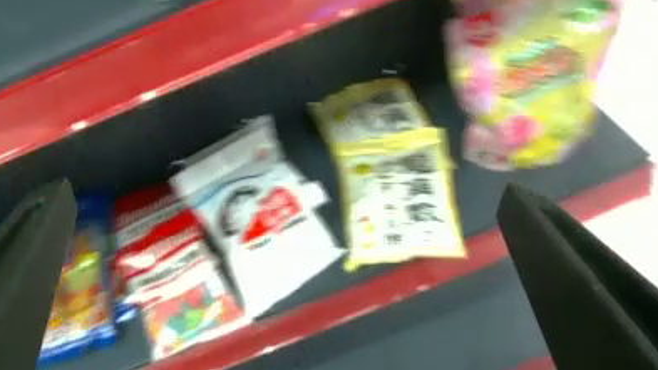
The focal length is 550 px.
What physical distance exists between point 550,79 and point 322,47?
0.913ft

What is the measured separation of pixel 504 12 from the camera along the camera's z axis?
2.046 feet

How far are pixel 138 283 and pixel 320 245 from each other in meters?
0.23

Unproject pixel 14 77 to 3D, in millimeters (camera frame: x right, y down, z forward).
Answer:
(-188, -65, 314)

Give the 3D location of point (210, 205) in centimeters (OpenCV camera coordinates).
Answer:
(-15.2, 2.7, 69.6)

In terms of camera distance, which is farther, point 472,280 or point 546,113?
point 472,280

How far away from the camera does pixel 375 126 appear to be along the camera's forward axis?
772 mm

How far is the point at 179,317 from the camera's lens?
64.4cm

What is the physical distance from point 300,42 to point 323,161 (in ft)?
0.52

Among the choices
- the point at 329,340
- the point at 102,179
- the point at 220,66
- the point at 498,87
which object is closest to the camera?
the point at 220,66

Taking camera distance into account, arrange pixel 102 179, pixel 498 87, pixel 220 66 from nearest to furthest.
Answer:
pixel 220 66, pixel 498 87, pixel 102 179

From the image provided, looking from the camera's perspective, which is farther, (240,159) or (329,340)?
(329,340)

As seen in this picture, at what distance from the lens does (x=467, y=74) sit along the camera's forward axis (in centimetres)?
63.7

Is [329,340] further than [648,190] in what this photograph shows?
Yes

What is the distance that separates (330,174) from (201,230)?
18.7 centimetres

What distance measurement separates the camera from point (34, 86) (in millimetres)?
314

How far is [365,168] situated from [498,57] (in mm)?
199

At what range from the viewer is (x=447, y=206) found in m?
0.68

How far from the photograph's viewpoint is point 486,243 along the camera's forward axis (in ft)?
2.24

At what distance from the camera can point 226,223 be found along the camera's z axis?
26.80 inches

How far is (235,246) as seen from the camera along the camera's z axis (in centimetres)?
66.8

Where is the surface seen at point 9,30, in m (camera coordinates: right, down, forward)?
(-0.208, -0.101, 0.343)

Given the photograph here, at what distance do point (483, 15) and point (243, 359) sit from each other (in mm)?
463
